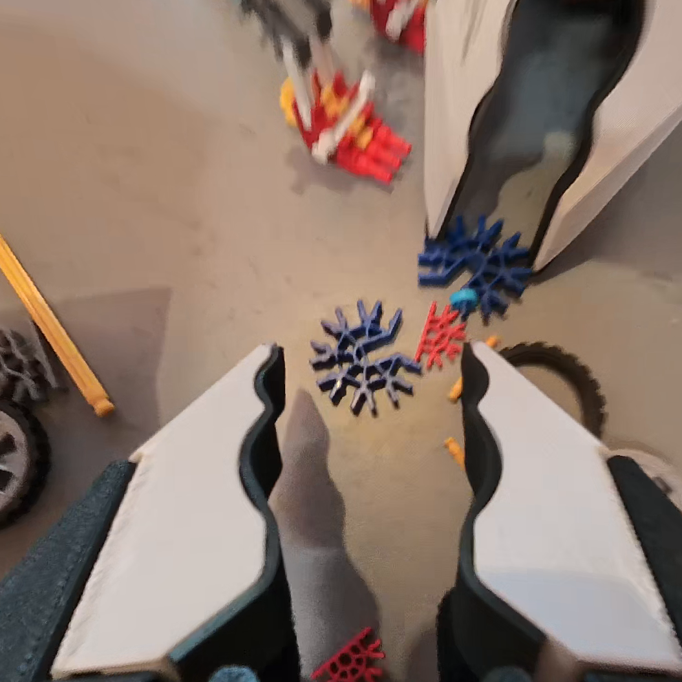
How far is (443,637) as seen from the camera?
0.15m

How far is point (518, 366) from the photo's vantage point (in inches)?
6.76

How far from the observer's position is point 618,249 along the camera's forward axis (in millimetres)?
180

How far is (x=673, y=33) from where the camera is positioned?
0.14 m

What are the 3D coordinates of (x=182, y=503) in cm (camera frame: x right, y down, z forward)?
(-2.5, 2.7, 8.2)

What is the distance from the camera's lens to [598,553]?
0.07 m

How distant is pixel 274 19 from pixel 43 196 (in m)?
0.12

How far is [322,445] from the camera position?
17.1 centimetres

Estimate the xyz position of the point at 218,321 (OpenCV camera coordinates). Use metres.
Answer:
(-0.042, -0.004, 0.191)

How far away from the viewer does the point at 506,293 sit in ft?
0.59

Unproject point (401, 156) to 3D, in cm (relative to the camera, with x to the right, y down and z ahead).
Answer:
(2.4, -6.6, 20.2)

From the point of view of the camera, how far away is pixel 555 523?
2.92 inches

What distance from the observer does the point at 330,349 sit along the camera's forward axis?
0.584 ft
